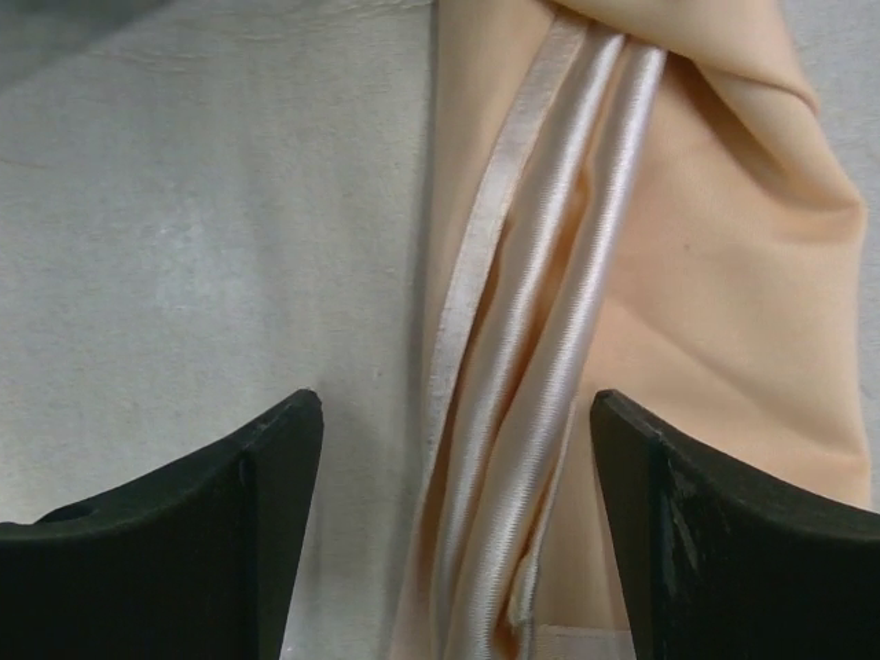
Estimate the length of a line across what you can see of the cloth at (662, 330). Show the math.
Actual size ≈ 11.3 cm
Opposite edges: (425, 330), (854, 330)
Apparent size = 854 − 425 = 429 px
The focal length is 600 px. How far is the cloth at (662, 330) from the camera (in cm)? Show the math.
Distance from the camera = focal length × actual size / apparent size = 600 × 11.3 / 429 = 15.8 cm
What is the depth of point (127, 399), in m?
0.152
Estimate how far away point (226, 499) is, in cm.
9.0
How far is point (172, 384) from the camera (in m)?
0.153
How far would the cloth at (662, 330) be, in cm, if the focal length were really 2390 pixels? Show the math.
Distance from the camera = focal length × actual size / apparent size = 2390 × 11.3 / 429 = 63.0 cm
